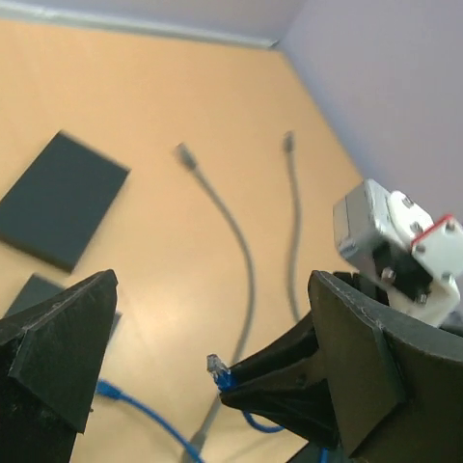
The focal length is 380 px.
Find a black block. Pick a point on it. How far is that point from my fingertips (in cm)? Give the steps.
Where the fingertips would meet: at (212, 278), depth ≈ 14.9 cm
Black block: at (49, 214), depth ≈ 39.2 cm
Ahead = object depth - fingertip depth = 39.2 - 14.9 = 24.3 cm
Right of the fingertips ≈ -18.0 cm
Down from the fingertips ≈ -4.0 cm
Straight-line distance = sqrt(ahead^2 + right^2 + down^2) = sqrt(24.3^2 + (-18.0)^2 + (-4.0)^2) = 30.5 cm
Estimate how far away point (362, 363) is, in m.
0.10
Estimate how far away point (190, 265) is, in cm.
47.5
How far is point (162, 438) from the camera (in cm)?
37.5
